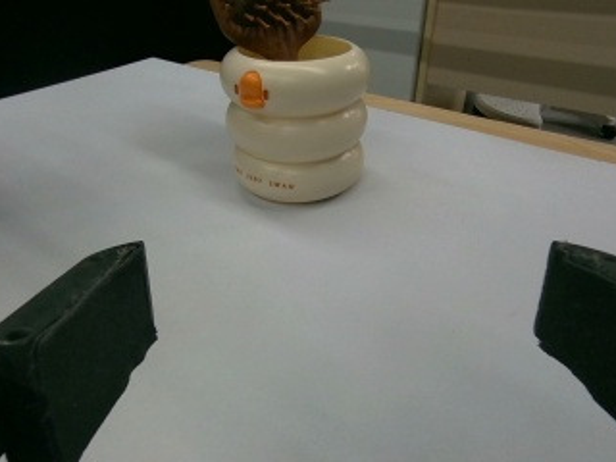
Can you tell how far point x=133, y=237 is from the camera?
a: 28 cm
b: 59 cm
a
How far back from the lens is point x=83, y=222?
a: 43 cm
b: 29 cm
b
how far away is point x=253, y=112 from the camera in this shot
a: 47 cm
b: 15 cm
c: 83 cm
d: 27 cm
d
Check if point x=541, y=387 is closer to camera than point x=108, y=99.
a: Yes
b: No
a
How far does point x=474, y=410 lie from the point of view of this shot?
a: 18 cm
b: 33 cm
a
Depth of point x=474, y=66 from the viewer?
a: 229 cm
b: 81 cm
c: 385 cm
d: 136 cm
d
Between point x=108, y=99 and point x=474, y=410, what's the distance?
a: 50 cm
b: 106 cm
a
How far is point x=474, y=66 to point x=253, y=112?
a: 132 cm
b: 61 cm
a
